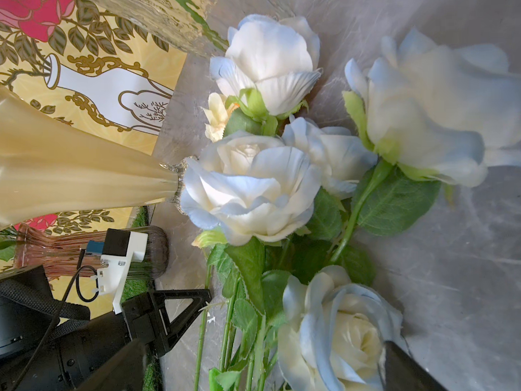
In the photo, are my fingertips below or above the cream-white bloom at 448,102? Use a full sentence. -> In the photo, the fingertips are below the cream-white bloom at 448,102.
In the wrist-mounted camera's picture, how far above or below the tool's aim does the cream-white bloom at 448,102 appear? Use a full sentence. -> On the wrist cam picture, the cream-white bloom at 448,102 is away from where the fingers aim, vertically, by 3.2 in up.
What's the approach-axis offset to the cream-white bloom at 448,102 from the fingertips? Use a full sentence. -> Counting only the direction the gripper points, the cream-white bloom at 448,102 is ahead of the jaw tips by 2.0 in.
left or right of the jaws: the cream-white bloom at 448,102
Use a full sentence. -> Relative to the gripper, the cream-white bloom at 448,102 is on the right.
